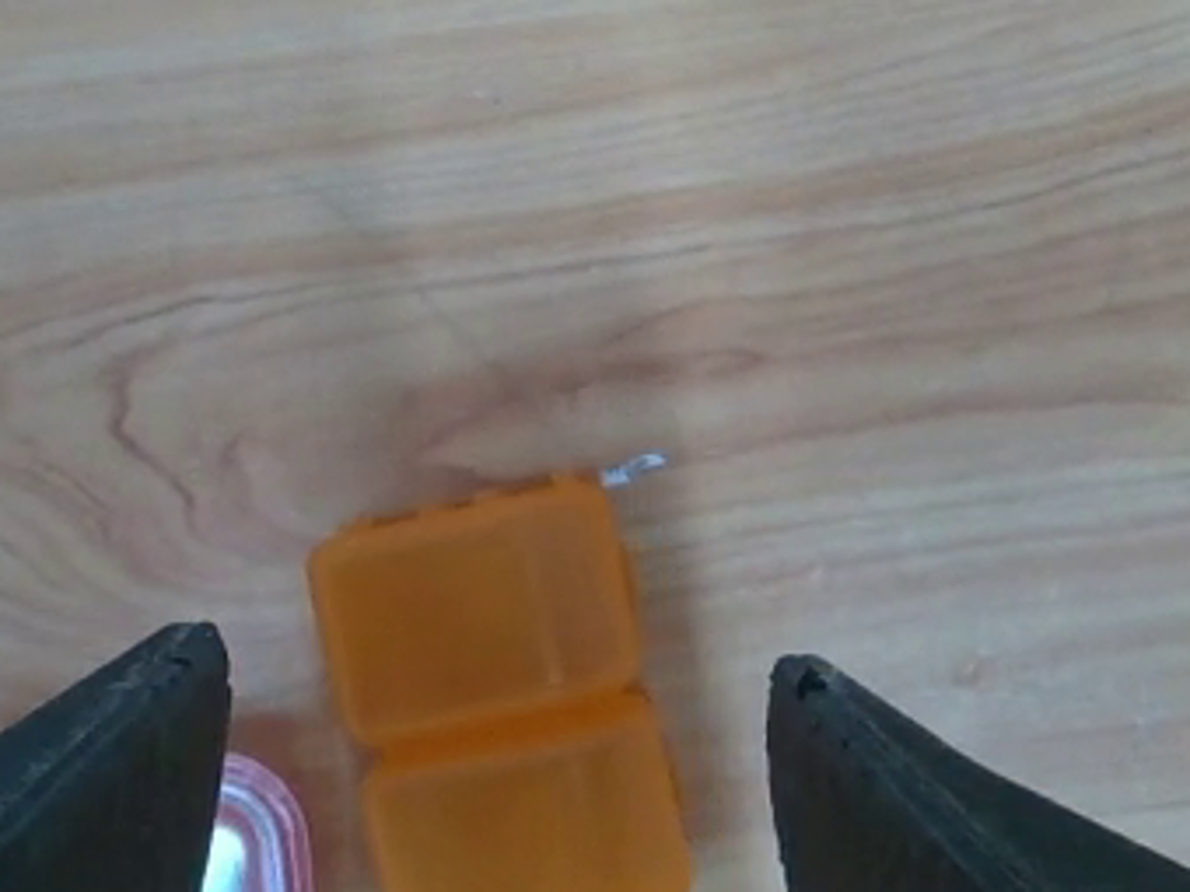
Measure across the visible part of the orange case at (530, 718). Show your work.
Real span ≈ 3.4 cm
Edge pixels: (376, 753), (642, 694)
Apparent span = √((642 − 376)² + (753 − 694)²) = 272 px
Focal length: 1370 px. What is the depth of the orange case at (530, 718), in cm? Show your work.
Distance = focal length × real span / apparent span = 1370 × 3.4 / 272 = 17.1 cm
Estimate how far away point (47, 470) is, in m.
0.19
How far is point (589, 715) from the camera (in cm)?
16.7
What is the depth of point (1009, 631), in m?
0.18
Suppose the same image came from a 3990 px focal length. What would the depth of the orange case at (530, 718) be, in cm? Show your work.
Distance = focal length × real span / apparent span = 3990 × 3.4 / 272 = 49.9 cm
